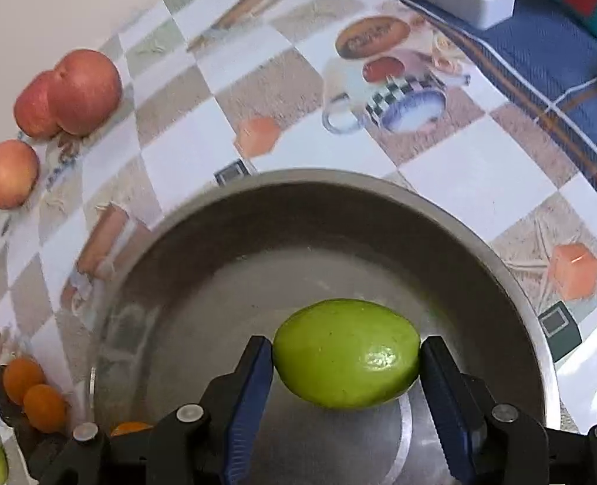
I'm trying to tell which is farther from the camera, the spot at column 543, row 118 or the spot at column 387, row 343.
the spot at column 543, row 118
how far is the spot at column 387, row 343 from the spot at column 415, row 229 in real life
6.1 centimeters
How far away does the spot at column 95, row 95 sit from the point where this was shot?
25.7 centimeters
What depth would a depth sensor at the camera report for the spot at column 383, row 125?
19.6 centimeters
Work out how far the spot at column 415, row 229 is from the camera's viewpoint.
14.8 centimeters
Could you tell me how far apart the spot at column 243, row 19 and the spot at column 383, row 125 really are?
18.9 centimeters
Depth to the spot at column 243, row 19, please.
28.0 centimeters
